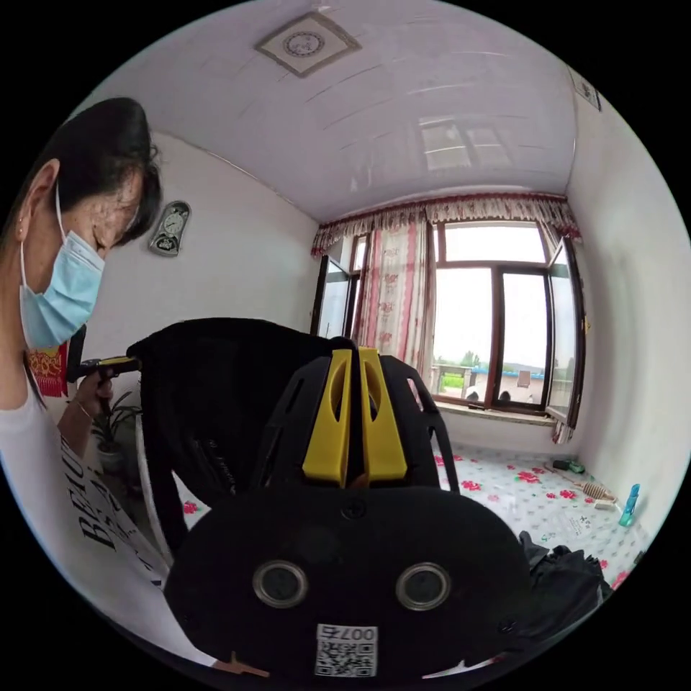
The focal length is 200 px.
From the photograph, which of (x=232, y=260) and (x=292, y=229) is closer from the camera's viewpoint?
(x=232, y=260)

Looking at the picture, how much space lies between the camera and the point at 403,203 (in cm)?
250.7

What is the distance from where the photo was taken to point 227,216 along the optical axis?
1893 mm

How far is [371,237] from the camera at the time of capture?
2830mm

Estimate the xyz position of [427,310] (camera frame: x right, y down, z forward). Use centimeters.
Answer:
(99.2, -53.5, 240.1)

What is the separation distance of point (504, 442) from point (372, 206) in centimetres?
378.1

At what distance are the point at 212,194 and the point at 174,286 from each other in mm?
1233

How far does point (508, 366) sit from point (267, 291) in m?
3.406

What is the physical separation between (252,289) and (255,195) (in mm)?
1388

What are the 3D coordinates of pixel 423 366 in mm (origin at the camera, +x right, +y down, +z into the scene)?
(908, 164, 2363)

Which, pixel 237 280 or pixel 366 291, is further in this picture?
pixel 366 291

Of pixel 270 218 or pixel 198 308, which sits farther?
pixel 270 218

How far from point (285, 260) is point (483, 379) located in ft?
10.646

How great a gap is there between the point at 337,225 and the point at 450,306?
7.497ft

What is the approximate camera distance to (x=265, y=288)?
2563mm

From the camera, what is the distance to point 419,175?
1929 millimetres

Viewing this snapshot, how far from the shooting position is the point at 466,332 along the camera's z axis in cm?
240.6

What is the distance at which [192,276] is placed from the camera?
172.3 centimetres

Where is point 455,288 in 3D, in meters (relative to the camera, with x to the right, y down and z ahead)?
(1.467, -0.879, 2.471)

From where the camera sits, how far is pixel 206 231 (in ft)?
5.688

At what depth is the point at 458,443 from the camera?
6.950ft
